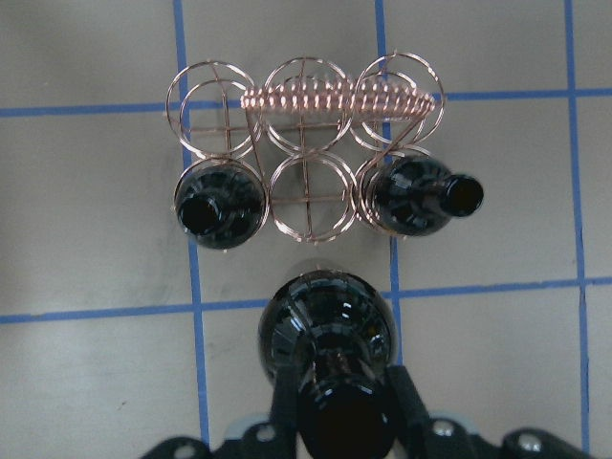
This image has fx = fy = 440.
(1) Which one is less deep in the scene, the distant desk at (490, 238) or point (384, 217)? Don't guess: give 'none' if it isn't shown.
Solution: none
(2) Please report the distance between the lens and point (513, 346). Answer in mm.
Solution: Approx. 551 millimetres.
